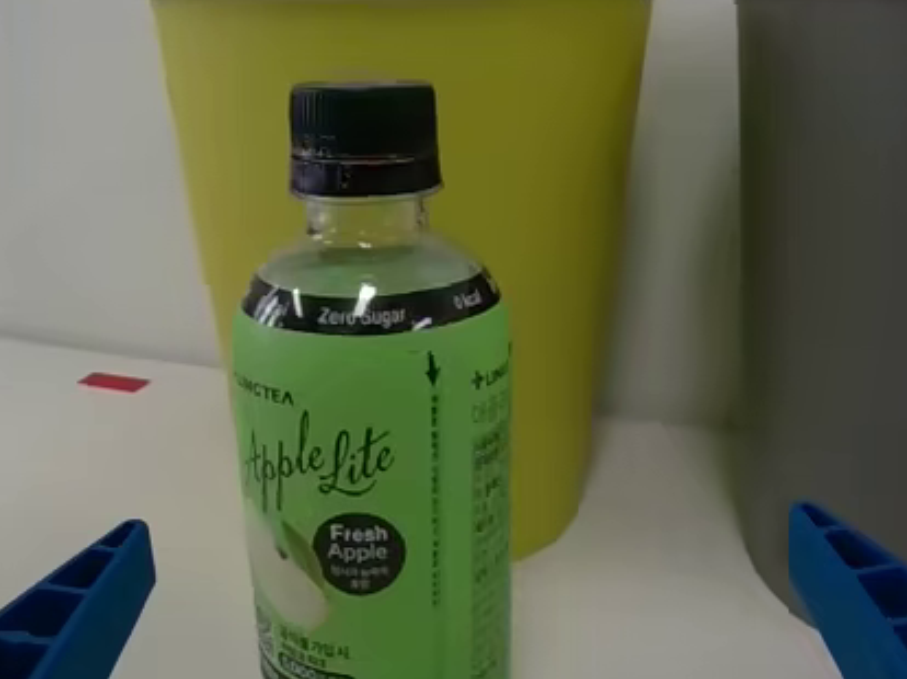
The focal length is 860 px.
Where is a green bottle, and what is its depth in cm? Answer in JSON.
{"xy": [373, 388], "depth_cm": 16.2}
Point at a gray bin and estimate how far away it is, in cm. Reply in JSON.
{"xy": [868, 189], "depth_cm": 25.5}
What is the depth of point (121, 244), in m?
0.551
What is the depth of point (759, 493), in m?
0.339
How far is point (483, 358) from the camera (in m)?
0.173
